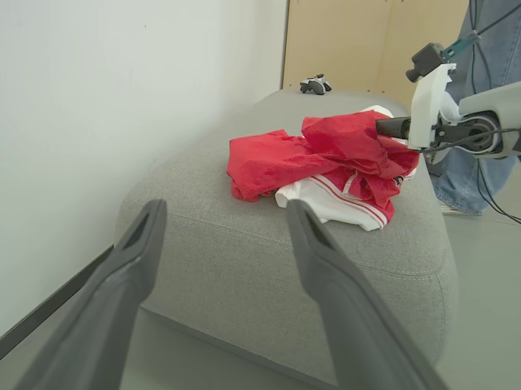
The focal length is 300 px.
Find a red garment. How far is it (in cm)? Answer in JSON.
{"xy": [341, 150], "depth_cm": 43.8}
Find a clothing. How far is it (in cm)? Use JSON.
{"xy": [518, 44], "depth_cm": 80.2}
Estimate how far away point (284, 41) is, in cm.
213.1
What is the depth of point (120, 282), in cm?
7.6
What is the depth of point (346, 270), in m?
0.072
